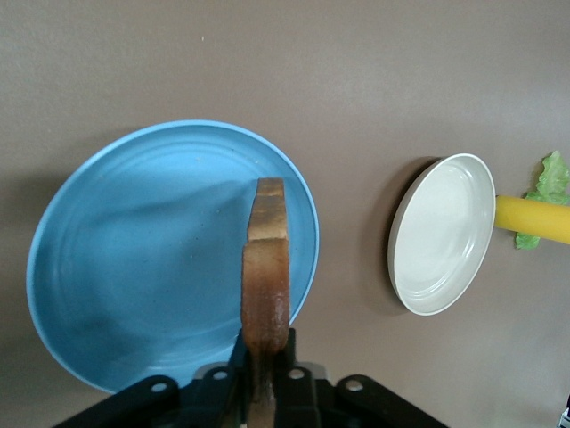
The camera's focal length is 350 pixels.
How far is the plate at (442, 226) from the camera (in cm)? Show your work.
Real size ≈ 19.4 cm
Edges: (414, 312), (467, 153)
Size in the image = √((467 − 414)² + (312 − 153)²) = 168 px
Distance from the camera = focal length × real size / size in the image = 350 × 19.4 / 168 = 40.4 cm
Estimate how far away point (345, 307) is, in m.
0.373
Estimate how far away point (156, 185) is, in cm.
22.9
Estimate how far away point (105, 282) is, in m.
0.224
